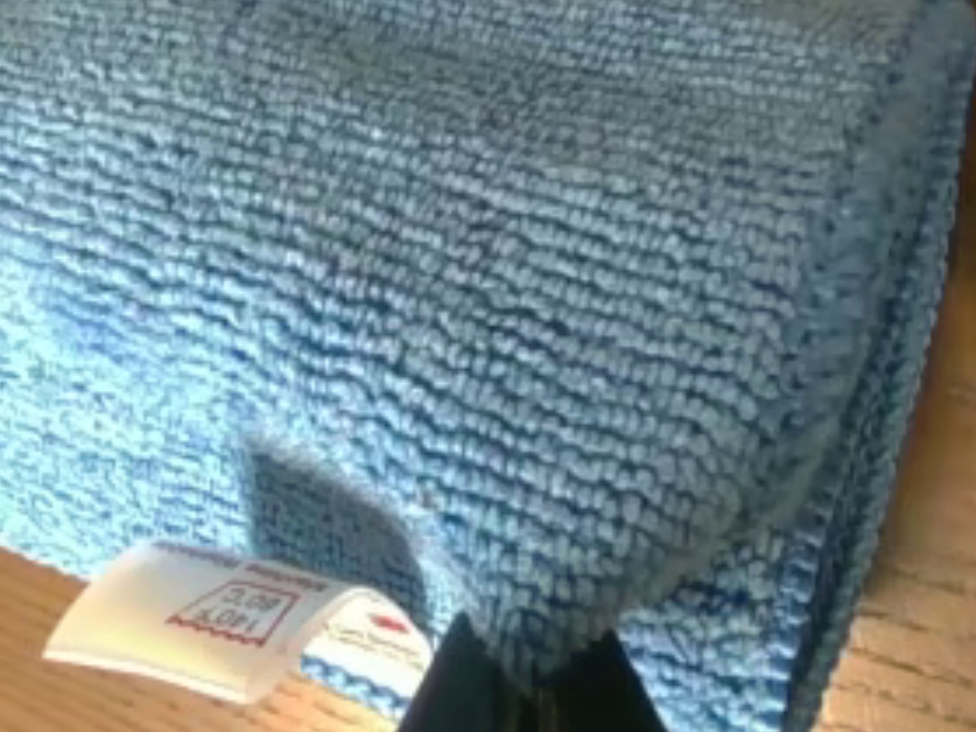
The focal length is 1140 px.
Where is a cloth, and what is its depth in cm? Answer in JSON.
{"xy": [320, 211], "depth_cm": 10.3}
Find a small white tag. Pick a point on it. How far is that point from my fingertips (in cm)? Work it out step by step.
Where the fingertips would meet: pixel (512, 692), depth ~ 9.5 cm
Small white tag: pixel (201, 618), depth ~ 11.6 cm
Forward = object depth - fingertip depth = 11.6 - 9.5 = 2.1 cm
Right of the fingertips ~ -3.2 cm
Down from the fingertips ~ 0.0 cm
Distance = sqrt(forward**2 + right**2 + down**2) = sqrt(2.1**2 + (-3.2)**2 + 0.0**2) = 3.8 cm
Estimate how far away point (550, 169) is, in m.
0.097
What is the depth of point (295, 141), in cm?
10.8
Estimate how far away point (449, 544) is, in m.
0.086
